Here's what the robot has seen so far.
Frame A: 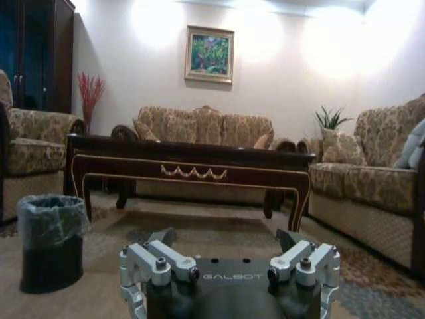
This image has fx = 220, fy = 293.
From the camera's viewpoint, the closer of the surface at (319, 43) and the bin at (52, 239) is the bin at (52, 239).
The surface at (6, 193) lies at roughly 1.40 m from the camera.
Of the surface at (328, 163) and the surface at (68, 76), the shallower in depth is the surface at (328, 163).
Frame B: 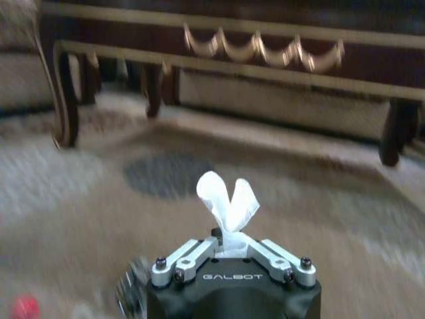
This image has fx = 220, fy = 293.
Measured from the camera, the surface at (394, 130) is 1.21 m away.
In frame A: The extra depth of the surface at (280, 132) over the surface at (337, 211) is 1.67 m.
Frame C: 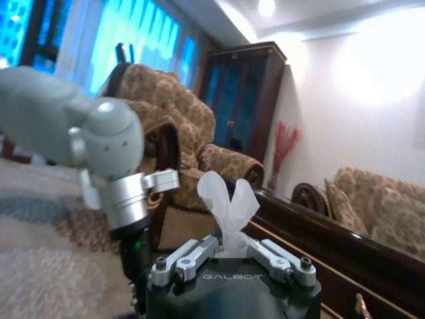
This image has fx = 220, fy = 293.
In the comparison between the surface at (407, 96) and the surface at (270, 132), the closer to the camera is the surface at (407, 96).
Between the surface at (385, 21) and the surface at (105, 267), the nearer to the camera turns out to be the surface at (105, 267).
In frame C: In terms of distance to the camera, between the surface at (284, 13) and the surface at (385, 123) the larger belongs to the surface at (284, 13).
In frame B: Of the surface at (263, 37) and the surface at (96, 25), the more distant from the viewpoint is the surface at (96, 25).
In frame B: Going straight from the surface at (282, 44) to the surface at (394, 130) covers 1.02 m.
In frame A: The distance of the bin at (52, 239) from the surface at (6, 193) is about 0.91 m.
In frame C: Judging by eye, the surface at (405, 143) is 2.17 m from the camera.
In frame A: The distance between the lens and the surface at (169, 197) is 2.58 m.
